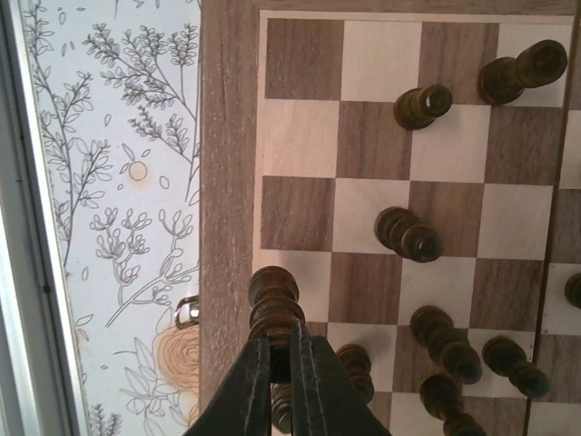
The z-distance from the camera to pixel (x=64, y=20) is 7.0 in.
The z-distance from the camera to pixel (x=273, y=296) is 4.8 in.
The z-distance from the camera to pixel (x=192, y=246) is 7.4 in.
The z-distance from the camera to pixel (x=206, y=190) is 6.4 in.
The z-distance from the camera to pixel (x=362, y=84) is 6.1 in.
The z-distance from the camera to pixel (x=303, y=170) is 6.3 in.
